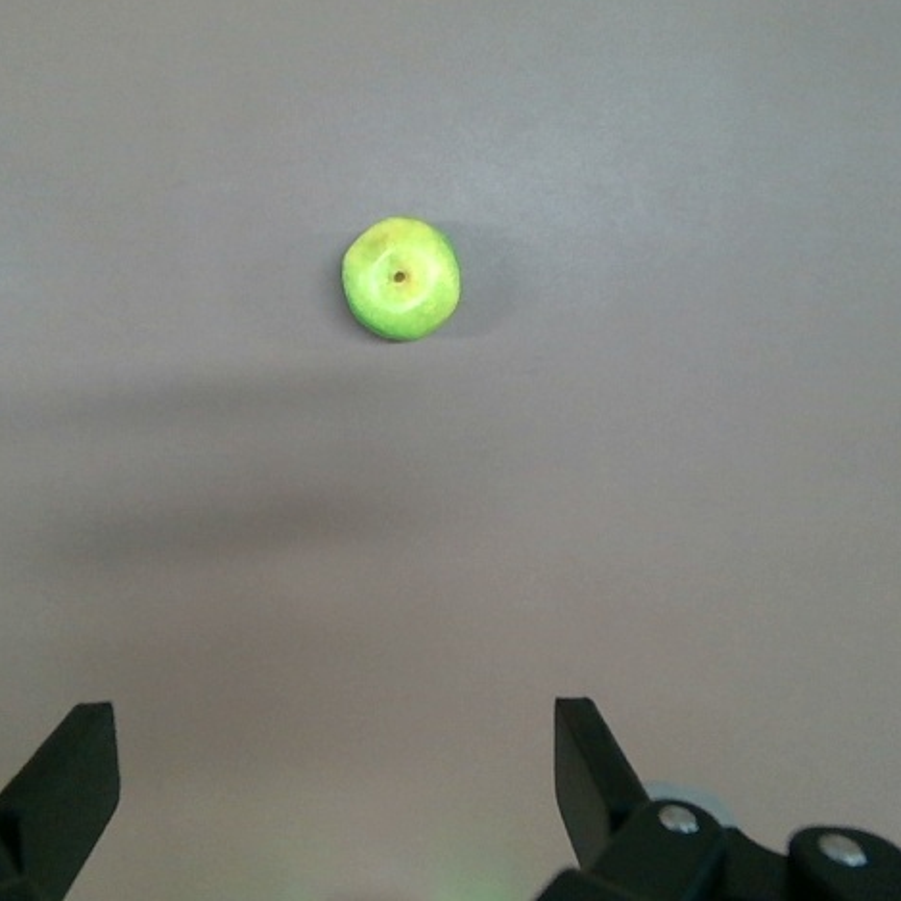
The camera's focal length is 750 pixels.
The apple measures 75 millimeters across.
From the lens, the apple is about 479 millimeters away.
